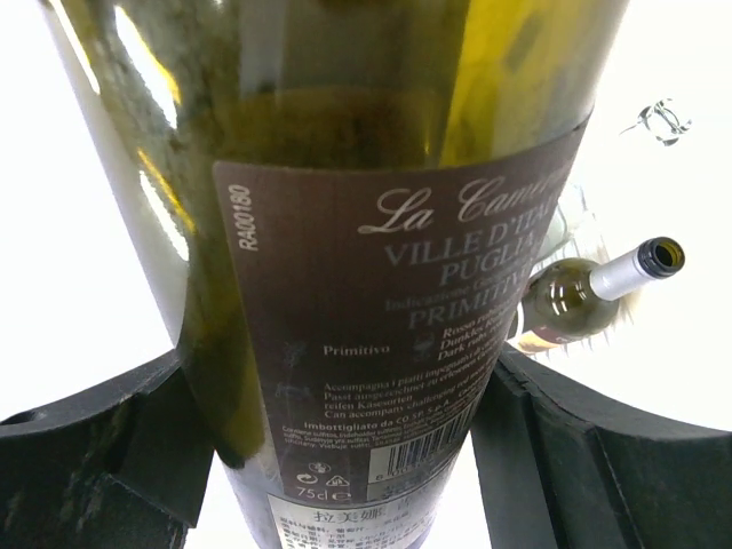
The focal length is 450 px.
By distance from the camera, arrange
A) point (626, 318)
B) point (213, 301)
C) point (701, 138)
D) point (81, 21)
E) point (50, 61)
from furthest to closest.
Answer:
point (50, 61), point (626, 318), point (701, 138), point (213, 301), point (81, 21)

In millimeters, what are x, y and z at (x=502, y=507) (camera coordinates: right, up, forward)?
(32, -55, 107)

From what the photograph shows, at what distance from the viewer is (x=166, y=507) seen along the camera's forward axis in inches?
3.87

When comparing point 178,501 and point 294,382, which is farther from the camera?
point 178,501

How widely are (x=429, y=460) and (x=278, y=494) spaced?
0.034 m

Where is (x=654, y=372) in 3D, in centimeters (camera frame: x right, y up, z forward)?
(24.7, -8.0, 38.3)

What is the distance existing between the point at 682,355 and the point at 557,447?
1.160ft

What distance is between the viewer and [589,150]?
425 mm

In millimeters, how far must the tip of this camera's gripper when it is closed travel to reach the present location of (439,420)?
67

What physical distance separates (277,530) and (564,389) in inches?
2.99

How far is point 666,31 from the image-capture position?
328 millimetres

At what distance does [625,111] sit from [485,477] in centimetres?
37.0

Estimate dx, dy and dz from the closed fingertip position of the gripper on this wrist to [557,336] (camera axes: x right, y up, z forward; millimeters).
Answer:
(180, -34, 262)

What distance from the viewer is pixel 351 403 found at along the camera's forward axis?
0.246 feet

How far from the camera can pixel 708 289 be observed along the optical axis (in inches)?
12.70

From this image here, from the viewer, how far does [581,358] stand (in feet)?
1.570

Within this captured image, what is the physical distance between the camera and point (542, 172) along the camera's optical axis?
5.9 cm

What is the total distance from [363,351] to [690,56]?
375 mm

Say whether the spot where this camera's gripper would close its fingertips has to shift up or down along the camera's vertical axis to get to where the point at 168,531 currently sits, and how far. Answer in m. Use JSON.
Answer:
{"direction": "down", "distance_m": 0.037}

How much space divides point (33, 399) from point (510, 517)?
517 mm

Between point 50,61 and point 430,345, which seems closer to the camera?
point 430,345

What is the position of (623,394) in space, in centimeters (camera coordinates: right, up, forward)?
(24.3, -10.9, 42.2)

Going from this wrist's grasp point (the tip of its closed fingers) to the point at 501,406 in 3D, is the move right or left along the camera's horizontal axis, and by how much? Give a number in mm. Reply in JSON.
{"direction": "right", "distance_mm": 38}

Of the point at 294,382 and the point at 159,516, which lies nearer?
the point at 294,382

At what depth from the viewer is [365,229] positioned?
0.177 feet

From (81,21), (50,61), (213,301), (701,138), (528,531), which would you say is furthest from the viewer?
(50,61)

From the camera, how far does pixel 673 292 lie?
1.161 ft
